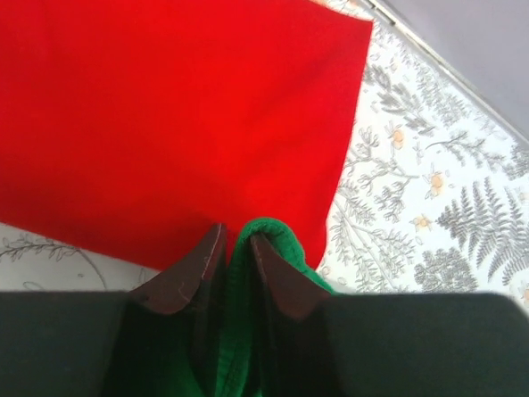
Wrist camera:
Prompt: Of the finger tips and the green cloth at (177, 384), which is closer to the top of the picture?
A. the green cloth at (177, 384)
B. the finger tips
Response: B. the finger tips

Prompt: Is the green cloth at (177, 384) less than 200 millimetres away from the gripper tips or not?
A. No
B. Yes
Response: B. Yes

